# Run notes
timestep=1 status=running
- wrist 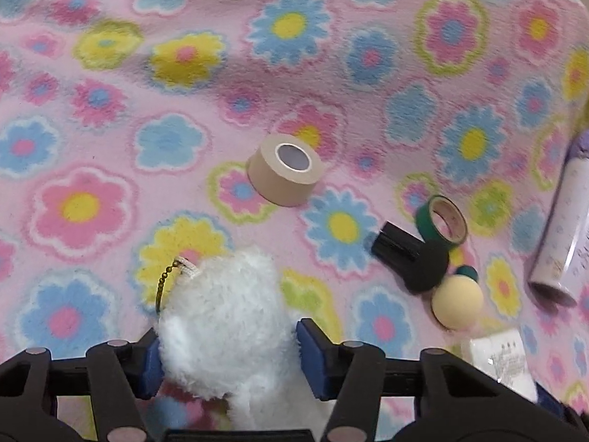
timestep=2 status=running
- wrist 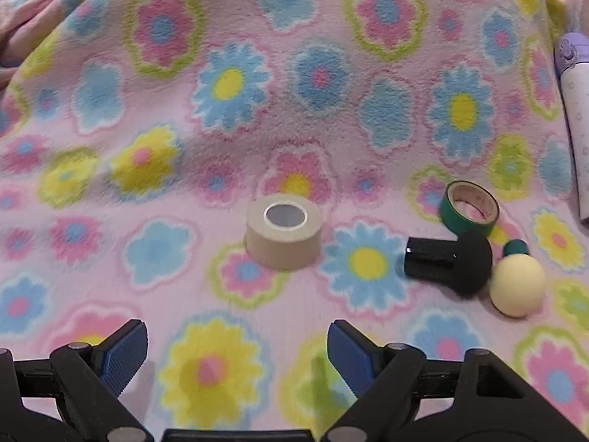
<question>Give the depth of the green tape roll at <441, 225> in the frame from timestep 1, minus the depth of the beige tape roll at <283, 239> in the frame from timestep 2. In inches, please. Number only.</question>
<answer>3.1</answer>
